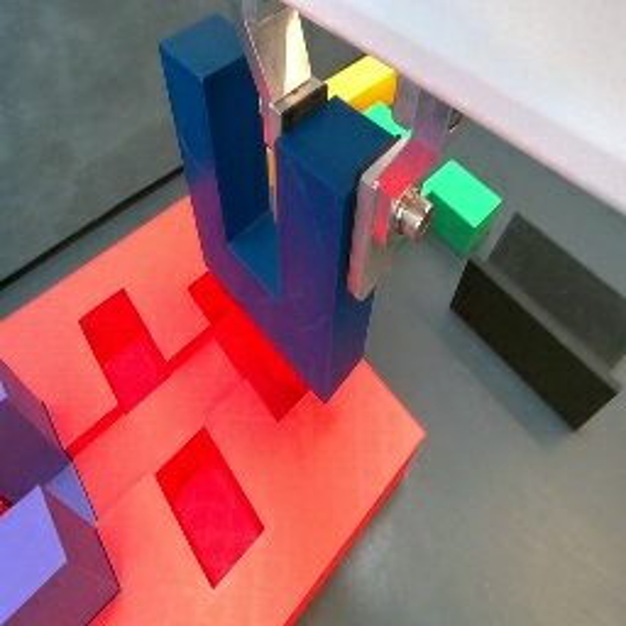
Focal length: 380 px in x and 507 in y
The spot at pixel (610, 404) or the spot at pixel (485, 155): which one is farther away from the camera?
the spot at pixel (485, 155)
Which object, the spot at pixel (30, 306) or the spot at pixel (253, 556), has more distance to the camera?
the spot at pixel (30, 306)
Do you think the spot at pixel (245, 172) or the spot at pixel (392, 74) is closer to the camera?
the spot at pixel (245, 172)
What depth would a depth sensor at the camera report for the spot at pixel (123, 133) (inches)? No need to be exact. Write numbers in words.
fifteen inches
